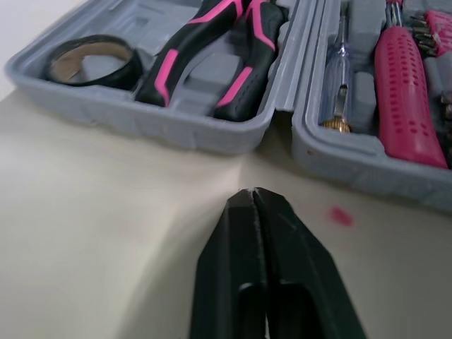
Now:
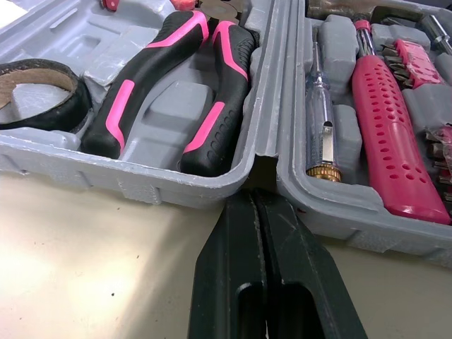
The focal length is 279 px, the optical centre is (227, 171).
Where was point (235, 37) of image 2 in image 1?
[266, 12]
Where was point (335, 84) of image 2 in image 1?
[359, 55]
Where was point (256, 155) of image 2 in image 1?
[276, 109]
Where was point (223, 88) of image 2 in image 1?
[252, 56]
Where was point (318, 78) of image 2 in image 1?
[341, 49]
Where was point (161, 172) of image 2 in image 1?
[197, 117]
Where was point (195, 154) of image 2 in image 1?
[226, 108]
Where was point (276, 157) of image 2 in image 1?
[292, 111]
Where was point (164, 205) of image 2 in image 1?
[199, 151]
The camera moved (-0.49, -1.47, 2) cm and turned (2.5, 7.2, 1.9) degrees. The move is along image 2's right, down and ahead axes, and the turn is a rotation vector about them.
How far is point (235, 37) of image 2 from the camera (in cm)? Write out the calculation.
Match in image 1: (266, 12)
Lens distortion: small
With the camera's turn undone = (266, 12) rotated by (-2.5, -7.2, -1.9) degrees = (225, 28)
Disparity in x = 225 - 235 = -10 px
Pixels from centre = 225 - 227 = -2 px
Depth = (focal length * move right - pixels from centre * move ahead) / disparity = (279 * (-0.49) - (-2) * 2) / (-10) = (-136.71 - (-4)) / (-10) = -132.71 / (-10) = 13.3 cm
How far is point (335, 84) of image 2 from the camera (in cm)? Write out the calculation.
Match in image 1: (359, 55)
Lens distortion: small
With the camera's turn undone = (359, 55) rotated by (-2.5, -7.2, -1.9) degrees = (313, 71)
Disparity in x = 313 - 335 = -22 px
Pixels from centre = 313 - 227 = 86 px
Depth = (focal length * move right - pixels from centre * move ahead) / disparity = (279 * (-0.49) - 86 * 2) / (-22) = (-136.71 - 172) / (-22) = -308.71 / (-22) = 14.0 cm
